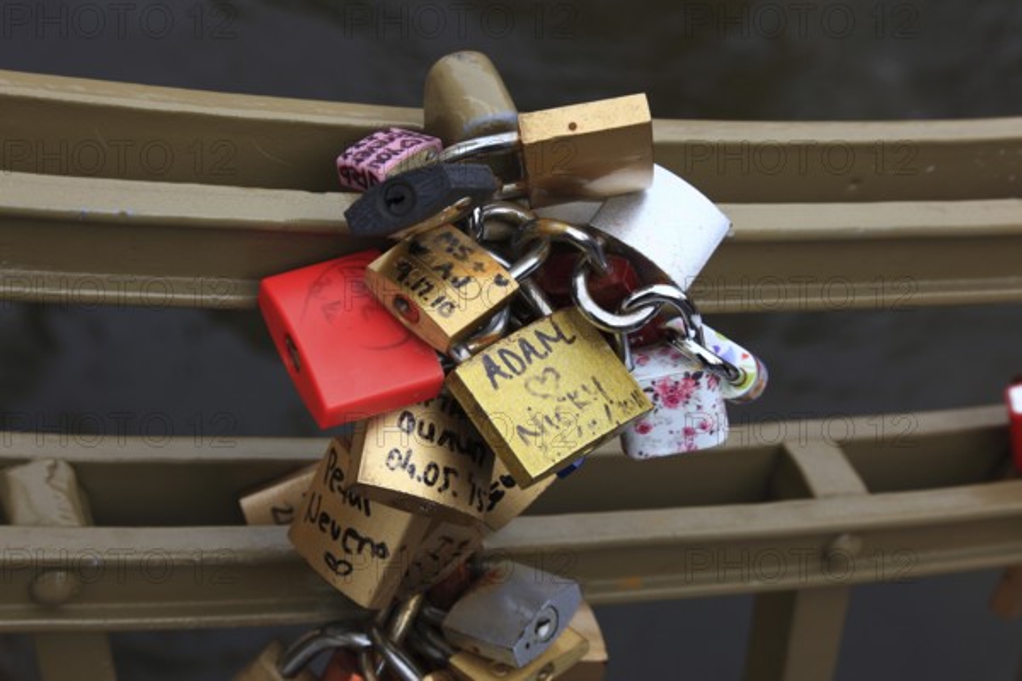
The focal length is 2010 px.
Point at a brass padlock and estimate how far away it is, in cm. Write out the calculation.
Location: (576, 150)
Edges: (442, 160), (651, 143)
Size in pixels = sqrt((651 - 442)^2 + (160 - 143)^2) = 210 px
True size ≈ 5.4 cm
Depth = focal length * true size / size in pixels = 2010 * 5.4 / 210 = 51.7 cm
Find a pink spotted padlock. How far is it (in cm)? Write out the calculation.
Location: (675, 406)
Edges: (668, 343), (678, 453)
Size in pixels = sqrt((678 - 668)^2 + (453 - 343)^2) = 110 px
True size ≈ 3.1 cm
Depth = focal length * true size / size in pixels = 2010 * 3.1 / 110 = 56.6 cm
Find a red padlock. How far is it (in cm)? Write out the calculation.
Location: (344, 343)
Edges: (273, 276), (407, 404)
Size in pixels = sqrt((407 - 273)^2 + (404 - 276)^2) = 185 px
True size ≈ 4.8 cm
Depth = focal length * true size / size in pixels = 2010 * 4.8 / 185 = 52.2 cm
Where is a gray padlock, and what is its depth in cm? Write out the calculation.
Location: (654, 227)
Edges: (537, 210), (723, 239)
Size in pixels = sqrt((723 - 537)^2 + (239 - 210)^2) = 188 px
True size ≈ 5.0 cm
Depth = focal length * true size / size in pixels = 2010 * 5.0 / 188 = 53.5 cm
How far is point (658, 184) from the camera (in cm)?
53.8
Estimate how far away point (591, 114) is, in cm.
51.7
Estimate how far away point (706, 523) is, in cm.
64.3
